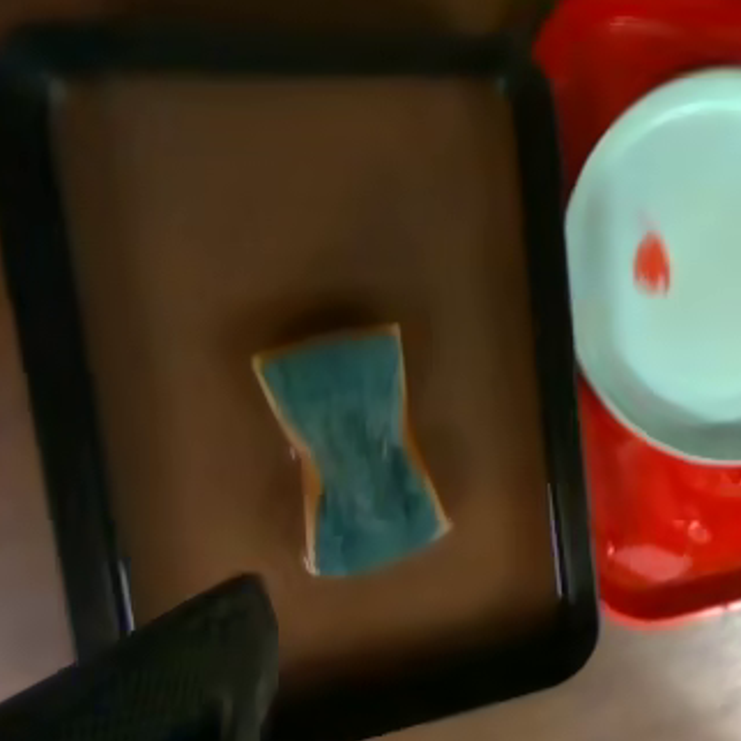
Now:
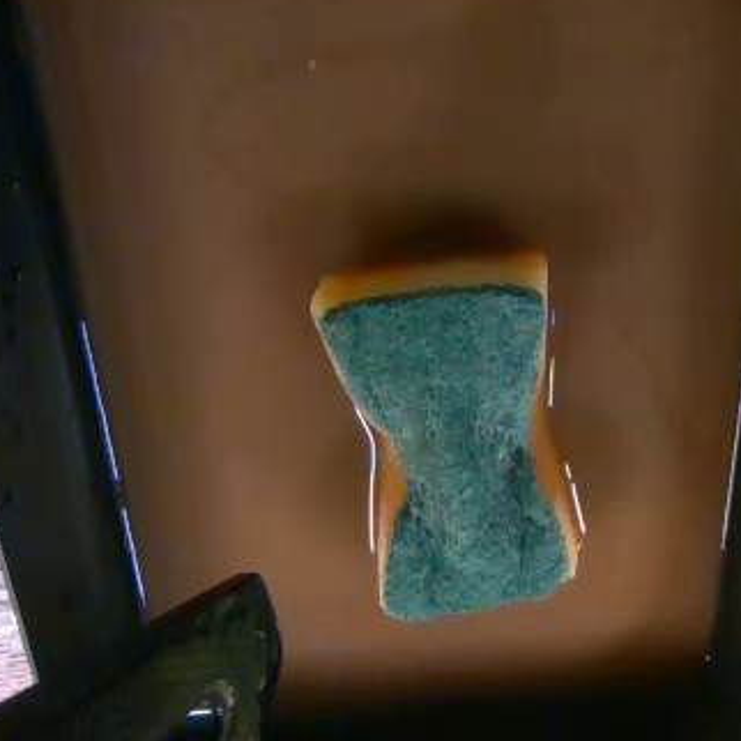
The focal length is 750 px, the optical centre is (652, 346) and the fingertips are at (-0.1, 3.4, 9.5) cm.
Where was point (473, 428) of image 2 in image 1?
[364, 431]
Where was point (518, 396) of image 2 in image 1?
[390, 408]
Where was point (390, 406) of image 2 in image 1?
[307, 422]
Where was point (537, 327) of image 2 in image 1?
[396, 358]
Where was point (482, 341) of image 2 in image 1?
[362, 373]
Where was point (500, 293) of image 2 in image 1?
[372, 341]
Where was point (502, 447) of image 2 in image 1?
[384, 443]
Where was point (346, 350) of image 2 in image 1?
[277, 388]
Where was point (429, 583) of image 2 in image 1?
[345, 547]
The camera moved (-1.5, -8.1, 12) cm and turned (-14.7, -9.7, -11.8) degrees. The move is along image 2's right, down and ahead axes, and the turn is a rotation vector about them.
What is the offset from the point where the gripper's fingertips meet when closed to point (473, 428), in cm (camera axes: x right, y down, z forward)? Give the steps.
Same point in image 1: (364, 431)
Lens distortion: small
Corrected for the turn = (364, 431) rotated by (14.7, 9.7, 11.8) degrees = (508, 193)
Shift in y = 193 - 428 = -235 px
Pixels from centre = 193 - 346 = -153 px
Depth = (focal length * move down - pixels from centre * move ahead) / shift = (750 * (-8.1) - (-153) * 12) / (-235) = (-6075 - (-1836)) / (-235) = -4239 / (-235) = 18.0 cm
Right of the camera = (x - centre x) * depth / focal length = (473 - 652) * 18.0 / 750 = -4.3 cm
Down from the camera = (y - centre y) * depth / focal length = (428 - 346) * 18.0 / 750 = 2.0 cm
From the fingertips = (right, down, depth) - fingertips = (-4.3, 2.0, 18.0) - (-0.1, 3.4, 9.5) = (-4.2, -1.4, 8.5) cm
Between the fingers? no
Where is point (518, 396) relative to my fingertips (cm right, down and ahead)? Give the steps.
Same point in image 1: (390, 408)
Lens distortion: small
Corrected for the turn = (390, 408) rotated by (14.7, 9.7, 11.8) degrees = (535, 175)
Shift in y = 175 - 396 = -221 px
Pixels from centre = 175 - 346 = -171 px
Depth = (focal length * move down - pixels from centre * move ahead) / shift = (750 * (-8.1) - (-171) * 12) / (-221) = (-6075 - (-2052)) / (-221) = -4023 / (-221) = 18.2 cm
Right of the camera = (x - centre x) * depth / focal length = (518 - 652) * 18.2 / 750 = -3.3 cm
Down from the camera = (y - centre y) * depth / focal length = (396 - 346) * 18.2 / 750 = 1.2 cm
From the fingertips = (right, down, depth) - fingertips = (-3.3, 1.2, 18.2) - (-0.1, 3.4, 9.5) = (-3.2, -2.2, 8.7) cm
Between the fingers? no
